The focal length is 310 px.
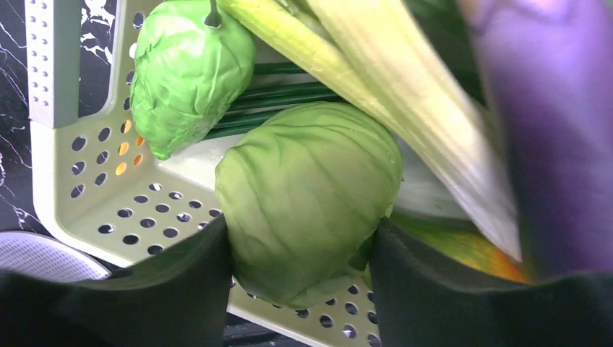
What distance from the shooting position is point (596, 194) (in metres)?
0.088

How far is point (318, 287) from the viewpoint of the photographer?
12.3 cm

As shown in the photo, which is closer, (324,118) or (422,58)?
(422,58)

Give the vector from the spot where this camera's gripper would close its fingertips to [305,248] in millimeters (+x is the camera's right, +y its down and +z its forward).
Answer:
(1, 6, -40)

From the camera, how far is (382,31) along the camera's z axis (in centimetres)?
9.4

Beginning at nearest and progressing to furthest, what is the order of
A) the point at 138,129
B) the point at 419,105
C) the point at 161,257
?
the point at 161,257
the point at 419,105
the point at 138,129

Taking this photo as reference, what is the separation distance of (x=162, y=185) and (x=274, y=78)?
107 millimetres

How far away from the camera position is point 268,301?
12.5 centimetres

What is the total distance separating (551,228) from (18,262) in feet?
1.266

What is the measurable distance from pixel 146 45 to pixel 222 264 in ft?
0.271

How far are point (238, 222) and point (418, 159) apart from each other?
125 mm

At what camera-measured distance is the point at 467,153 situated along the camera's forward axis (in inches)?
4.76

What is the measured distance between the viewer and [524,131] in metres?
0.088

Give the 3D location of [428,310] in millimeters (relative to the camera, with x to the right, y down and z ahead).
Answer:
(29, 32, 74)

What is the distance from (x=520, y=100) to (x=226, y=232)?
106mm

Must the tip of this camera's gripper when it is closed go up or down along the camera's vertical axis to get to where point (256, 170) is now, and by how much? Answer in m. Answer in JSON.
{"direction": "up", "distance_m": 0.021}

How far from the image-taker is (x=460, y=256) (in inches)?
6.88

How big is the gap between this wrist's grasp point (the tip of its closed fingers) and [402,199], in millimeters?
89

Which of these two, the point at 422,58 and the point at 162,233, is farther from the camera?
the point at 162,233

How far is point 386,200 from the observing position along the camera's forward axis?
121mm

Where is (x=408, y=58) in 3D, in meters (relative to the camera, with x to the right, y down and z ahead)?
(0.032, -0.038, 0.099)

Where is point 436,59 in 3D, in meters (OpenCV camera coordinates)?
(0.042, -0.038, 0.101)

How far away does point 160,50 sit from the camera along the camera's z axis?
10.5 centimetres

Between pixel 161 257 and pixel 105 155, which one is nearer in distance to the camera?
pixel 161 257

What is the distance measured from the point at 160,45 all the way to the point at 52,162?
0.086 metres

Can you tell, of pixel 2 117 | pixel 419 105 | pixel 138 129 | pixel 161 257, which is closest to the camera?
pixel 161 257

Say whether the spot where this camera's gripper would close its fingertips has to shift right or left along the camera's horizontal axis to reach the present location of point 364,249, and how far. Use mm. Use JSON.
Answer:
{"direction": "right", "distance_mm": 25}
